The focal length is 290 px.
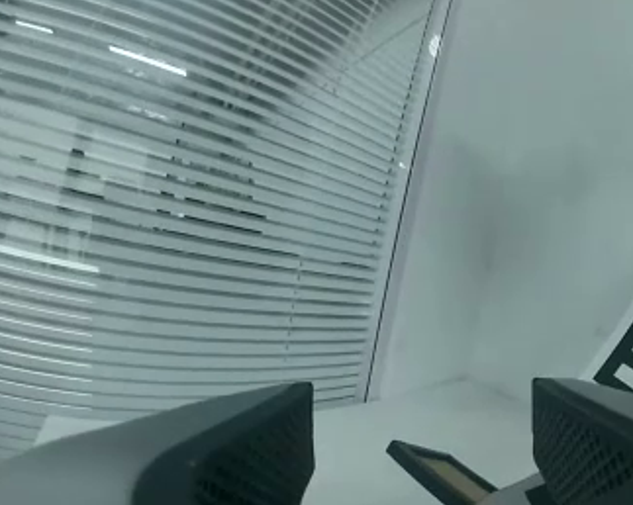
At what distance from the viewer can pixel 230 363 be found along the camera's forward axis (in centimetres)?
45.7

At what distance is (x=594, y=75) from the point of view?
39.8 centimetres

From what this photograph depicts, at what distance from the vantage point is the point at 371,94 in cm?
48.7

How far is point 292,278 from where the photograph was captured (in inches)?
18.96

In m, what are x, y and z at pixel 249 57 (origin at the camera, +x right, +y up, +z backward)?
(-0.113, 0.274, -0.403)

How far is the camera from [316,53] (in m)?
0.44

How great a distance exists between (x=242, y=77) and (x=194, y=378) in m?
0.43

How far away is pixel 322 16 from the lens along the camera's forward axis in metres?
0.43

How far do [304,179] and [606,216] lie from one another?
0.58 meters

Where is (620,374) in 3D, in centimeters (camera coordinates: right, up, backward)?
(14.9, -7.0, -9.3)

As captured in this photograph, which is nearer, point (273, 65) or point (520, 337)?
point (273, 65)

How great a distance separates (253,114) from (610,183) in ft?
2.19

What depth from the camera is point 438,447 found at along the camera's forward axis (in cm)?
37.7

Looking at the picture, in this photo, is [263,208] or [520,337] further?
[520,337]

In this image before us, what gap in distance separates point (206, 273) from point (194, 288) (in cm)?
2.7

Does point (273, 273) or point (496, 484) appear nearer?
point (496, 484)

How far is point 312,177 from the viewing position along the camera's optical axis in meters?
0.47

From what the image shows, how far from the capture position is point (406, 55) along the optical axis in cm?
49.9

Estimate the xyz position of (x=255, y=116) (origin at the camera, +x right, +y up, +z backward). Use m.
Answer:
(-0.096, 0.193, -0.428)

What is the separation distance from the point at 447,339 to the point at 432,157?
41.5 centimetres

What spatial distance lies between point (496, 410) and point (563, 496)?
22.39 inches
